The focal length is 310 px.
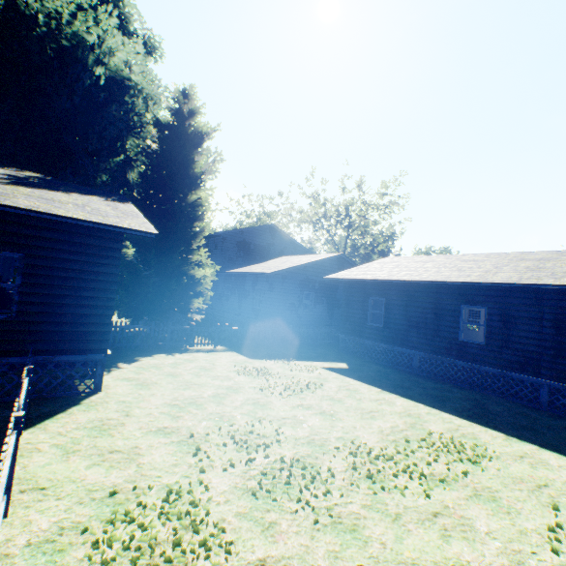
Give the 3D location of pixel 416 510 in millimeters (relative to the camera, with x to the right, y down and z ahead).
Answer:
(2148, 3648, 5098)

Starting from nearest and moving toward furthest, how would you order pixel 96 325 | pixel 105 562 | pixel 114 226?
pixel 105 562, pixel 114 226, pixel 96 325

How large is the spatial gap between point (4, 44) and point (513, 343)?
27.8 meters

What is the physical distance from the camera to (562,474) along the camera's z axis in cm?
678

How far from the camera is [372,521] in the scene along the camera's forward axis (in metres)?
4.75

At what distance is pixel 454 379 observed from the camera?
49.0ft

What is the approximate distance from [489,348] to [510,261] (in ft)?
15.7

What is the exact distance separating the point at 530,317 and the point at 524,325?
36 cm

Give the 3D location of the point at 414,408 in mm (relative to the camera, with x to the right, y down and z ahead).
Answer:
(4234, 4032, 10087)

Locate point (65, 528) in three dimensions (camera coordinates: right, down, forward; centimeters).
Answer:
(-276, 311, 403)

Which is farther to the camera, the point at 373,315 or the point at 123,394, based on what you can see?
the point at 373,315

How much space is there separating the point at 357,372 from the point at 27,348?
1211 cm

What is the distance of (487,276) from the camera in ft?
42.2

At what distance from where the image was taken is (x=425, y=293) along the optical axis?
15.3 meters

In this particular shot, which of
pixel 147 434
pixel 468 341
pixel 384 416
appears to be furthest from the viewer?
pixel 468 341

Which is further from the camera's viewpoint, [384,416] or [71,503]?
[384,416]

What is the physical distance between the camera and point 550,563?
429 centimetres

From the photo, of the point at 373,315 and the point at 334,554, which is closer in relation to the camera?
the point at 334,554

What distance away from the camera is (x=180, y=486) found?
199 inches

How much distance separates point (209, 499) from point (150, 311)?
1458 cm

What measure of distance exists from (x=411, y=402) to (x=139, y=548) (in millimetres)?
9304

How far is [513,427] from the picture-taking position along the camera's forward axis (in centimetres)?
934

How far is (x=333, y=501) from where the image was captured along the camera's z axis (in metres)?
5.10
